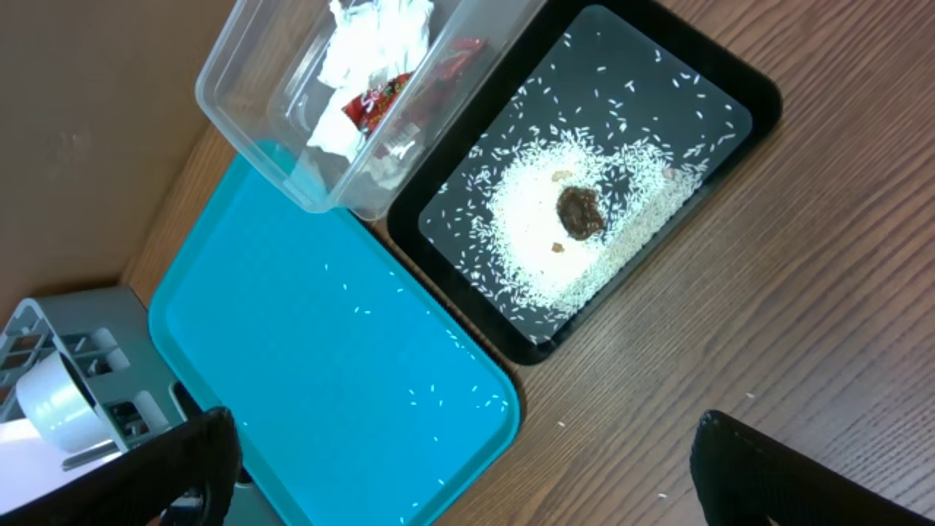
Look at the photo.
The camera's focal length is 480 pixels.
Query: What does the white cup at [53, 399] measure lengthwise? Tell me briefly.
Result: In real life, the white cup at [53, 399] is about 0.100 m long.
